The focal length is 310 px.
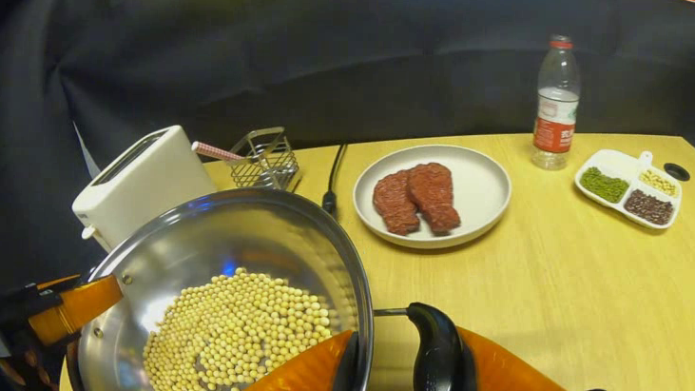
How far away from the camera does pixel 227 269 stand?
0.246 metres

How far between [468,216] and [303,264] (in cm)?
21.8

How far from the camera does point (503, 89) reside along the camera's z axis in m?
0.436

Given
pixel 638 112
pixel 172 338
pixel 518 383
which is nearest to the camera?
pixel 518 383

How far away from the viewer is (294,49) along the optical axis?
46.4 cm

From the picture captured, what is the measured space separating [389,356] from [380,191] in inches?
9.11

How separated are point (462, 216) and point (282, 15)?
1.499 feet

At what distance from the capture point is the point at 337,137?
569 millimetres

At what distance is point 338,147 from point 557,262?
420 millimetres

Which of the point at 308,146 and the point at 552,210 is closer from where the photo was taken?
the point at 552,210

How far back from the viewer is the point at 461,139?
0.498 m

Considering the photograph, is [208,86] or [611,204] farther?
[208,86]

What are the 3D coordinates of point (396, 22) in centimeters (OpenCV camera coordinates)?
(6.6, -31.2, 40.7)

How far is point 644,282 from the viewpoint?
0.617ft

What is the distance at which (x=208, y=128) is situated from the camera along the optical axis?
585mm

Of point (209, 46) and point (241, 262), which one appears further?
point (209, 46)

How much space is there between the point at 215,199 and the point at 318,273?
114 millimetres

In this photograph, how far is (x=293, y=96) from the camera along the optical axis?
0.524 metres

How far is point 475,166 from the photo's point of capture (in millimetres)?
406

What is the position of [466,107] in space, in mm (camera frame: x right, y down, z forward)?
(200, -176, 476)

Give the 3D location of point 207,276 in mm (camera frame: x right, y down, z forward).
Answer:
(-127, 79, 244)

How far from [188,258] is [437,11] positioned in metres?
0.494

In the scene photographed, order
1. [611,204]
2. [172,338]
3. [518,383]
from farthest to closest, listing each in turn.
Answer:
1. [611,204]
2. [172,338]
3. [518,383]
